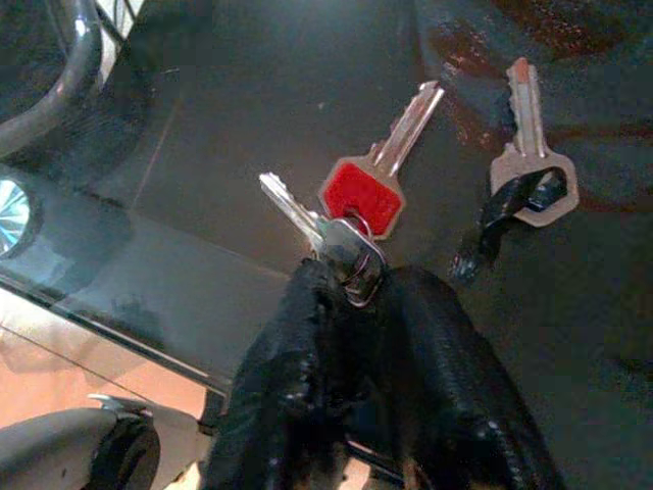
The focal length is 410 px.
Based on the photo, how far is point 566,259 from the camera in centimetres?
11.1

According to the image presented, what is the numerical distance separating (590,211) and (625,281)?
0.067 ft

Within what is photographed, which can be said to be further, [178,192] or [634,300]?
[178,192]

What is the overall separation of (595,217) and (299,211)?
8.2cm

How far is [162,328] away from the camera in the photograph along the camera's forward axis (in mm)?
119

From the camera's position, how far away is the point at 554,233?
112mm

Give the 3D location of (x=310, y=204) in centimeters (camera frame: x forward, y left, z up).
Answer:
(11.8, 0.4, 1.1)

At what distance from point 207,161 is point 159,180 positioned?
0.65 inches

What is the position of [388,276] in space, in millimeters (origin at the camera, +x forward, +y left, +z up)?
(93, -14, -7)

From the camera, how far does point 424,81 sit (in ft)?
0.419

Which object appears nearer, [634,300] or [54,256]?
[634,300]

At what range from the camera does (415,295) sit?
7.8cm

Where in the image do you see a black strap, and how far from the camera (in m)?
(531, 183), 0.113 m

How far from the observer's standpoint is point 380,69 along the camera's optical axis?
131 mm

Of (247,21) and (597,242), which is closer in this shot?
(597,242)

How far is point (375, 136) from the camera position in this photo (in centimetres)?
12.3

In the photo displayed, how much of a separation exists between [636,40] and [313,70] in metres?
0.100

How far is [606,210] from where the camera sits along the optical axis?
11.3 centimetres
